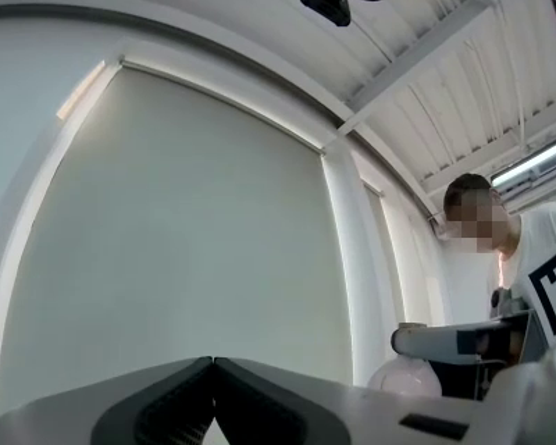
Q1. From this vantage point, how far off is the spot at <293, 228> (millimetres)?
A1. 1132 mm.

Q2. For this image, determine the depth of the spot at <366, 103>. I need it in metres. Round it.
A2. 1.69 m.

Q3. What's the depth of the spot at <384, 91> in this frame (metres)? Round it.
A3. 1.59 m.

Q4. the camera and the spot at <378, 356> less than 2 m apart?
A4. Yep.

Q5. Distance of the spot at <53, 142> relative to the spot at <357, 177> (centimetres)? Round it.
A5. 183 cm.

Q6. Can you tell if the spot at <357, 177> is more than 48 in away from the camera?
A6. Yep.

